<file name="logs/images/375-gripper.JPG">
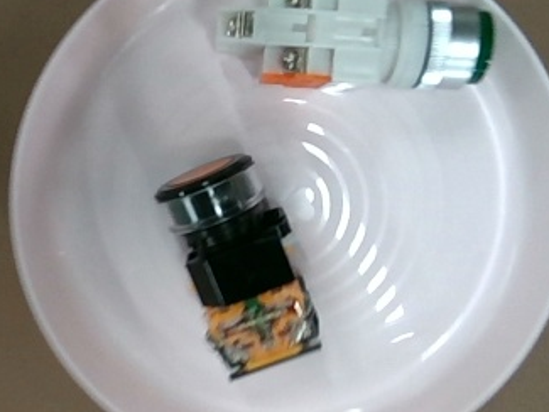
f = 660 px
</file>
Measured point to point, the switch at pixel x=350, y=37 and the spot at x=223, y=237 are 7 cm apart.
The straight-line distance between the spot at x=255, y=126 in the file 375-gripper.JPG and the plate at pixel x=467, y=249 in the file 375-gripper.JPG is 8 cm.
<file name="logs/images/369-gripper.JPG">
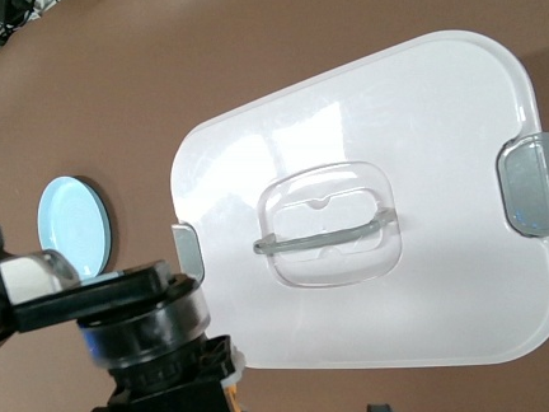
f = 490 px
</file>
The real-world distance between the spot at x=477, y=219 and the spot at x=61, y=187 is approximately 68 cm.
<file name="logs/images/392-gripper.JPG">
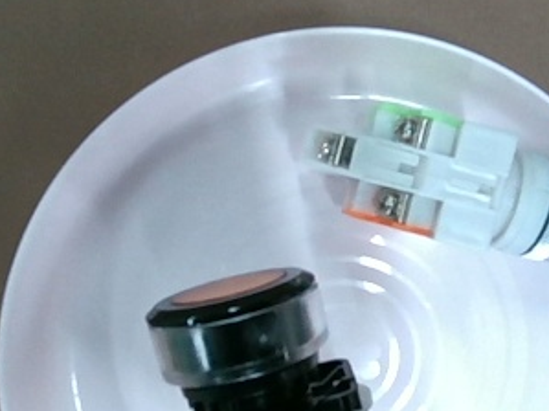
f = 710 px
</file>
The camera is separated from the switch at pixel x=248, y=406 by 13 cm.
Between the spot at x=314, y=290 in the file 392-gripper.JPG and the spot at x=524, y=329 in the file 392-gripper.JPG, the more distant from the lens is the spot at x=524, y=329 in the file 392-gripper.JPG.
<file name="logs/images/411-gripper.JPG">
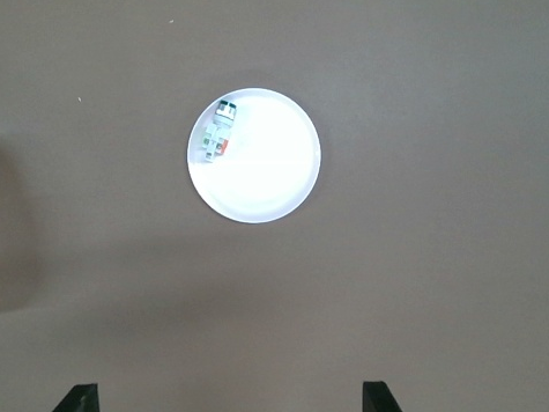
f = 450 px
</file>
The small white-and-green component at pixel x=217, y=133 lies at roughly 60 cm from the camera.
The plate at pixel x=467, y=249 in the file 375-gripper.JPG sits 23 cm from the camera.
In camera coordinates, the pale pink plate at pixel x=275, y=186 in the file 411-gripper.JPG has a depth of 64 cm.
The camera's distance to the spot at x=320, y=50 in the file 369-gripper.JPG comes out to 56 cm.
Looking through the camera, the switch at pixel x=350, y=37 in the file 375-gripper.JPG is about 20 cm away.
